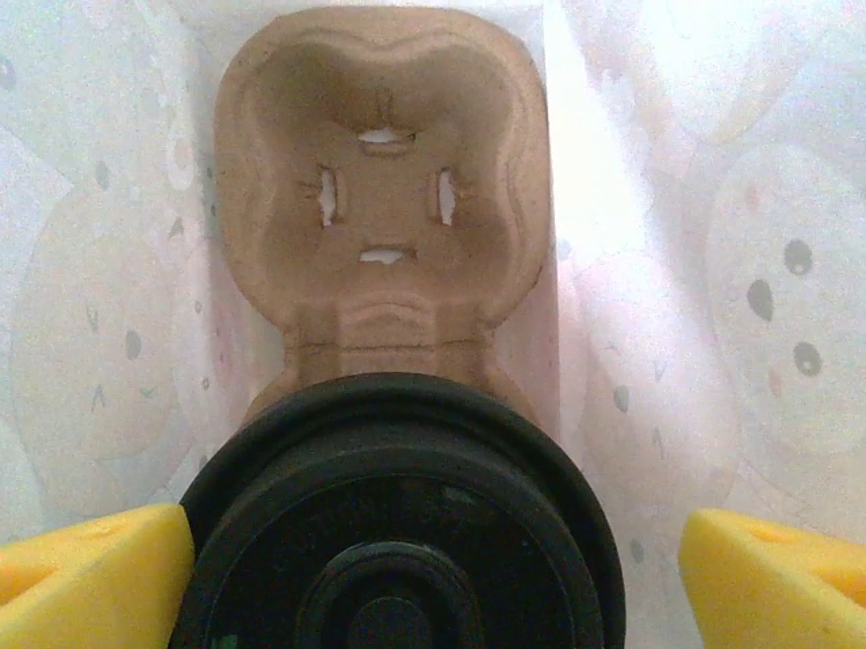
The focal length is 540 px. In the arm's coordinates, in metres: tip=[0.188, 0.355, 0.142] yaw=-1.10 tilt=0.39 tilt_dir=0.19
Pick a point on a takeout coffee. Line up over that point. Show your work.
Takeout coffee: pixel (393, 527)
Where the gripper would land: (435, 531)
Offset right in the picture: about -0.007 m
Offset up in the picture: about -0.001 m
Picture right, in the arm's axes = (cos(yaw), sin(yaw)) = (cos(-1.10), sin(-1.10)) = (0.454, -0.891)
Picture up, in the arm's axes = (-sin(yaw), cos(yaw)) = (0.891, 0.454)
Move = offset right * picture right + offset up * picture up = -0.007 * (0.454, -0.891) + (-0.001) * (0.891, 0.454) = (-0.004, 0.006) m
Target = tip + move = (0.188, 0.355) + (-0.004, 0.006) = (0.184, 0.361) m
Length of the move = sqrt((-0.004)^2 + 0.006^2) = 0.007 m
Lined up before moving (within 0.02 m)? 0.007 < 0.02, so yes
